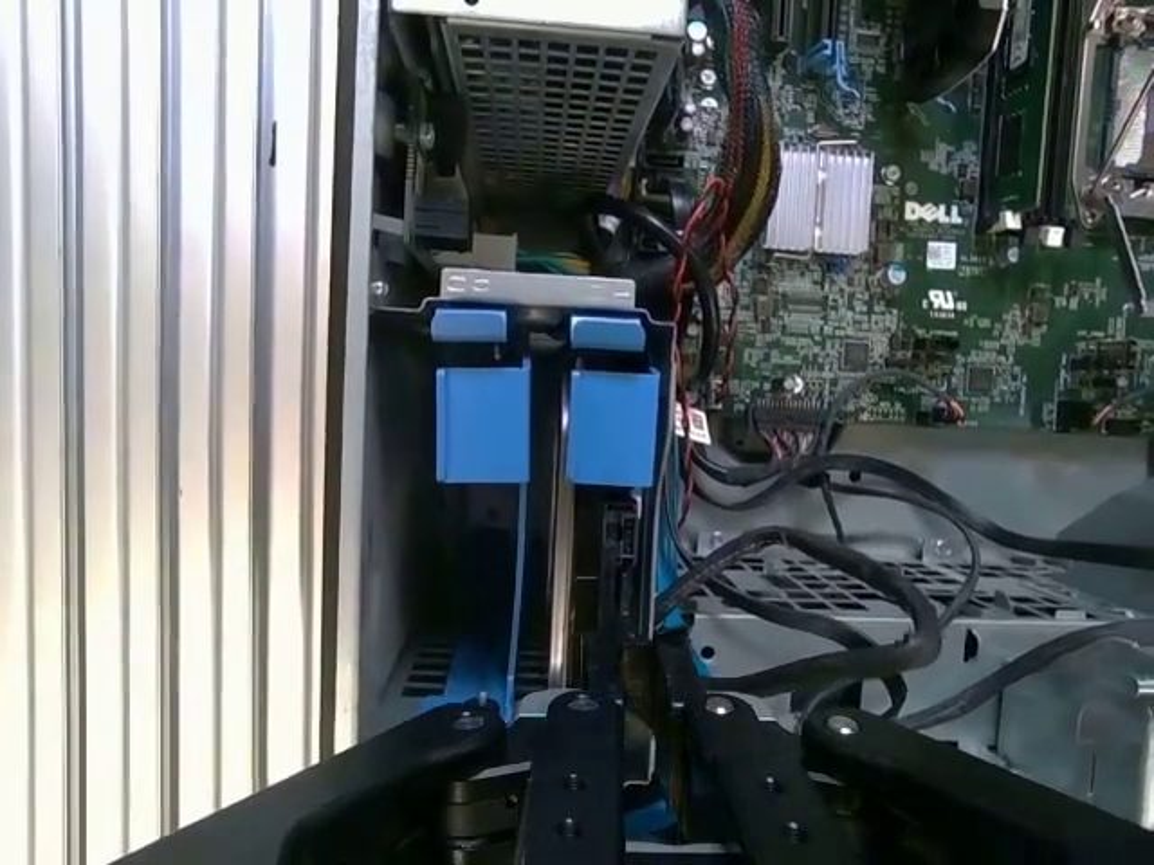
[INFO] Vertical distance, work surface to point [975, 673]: 11.2 cm
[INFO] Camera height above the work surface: 32.3 cm
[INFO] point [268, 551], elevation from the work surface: 0.0 cm
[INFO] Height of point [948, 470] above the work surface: 2.1 cm
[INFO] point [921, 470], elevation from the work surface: 2.0 cm
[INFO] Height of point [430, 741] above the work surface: 22.8 cm
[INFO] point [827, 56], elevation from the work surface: 4.3 cm
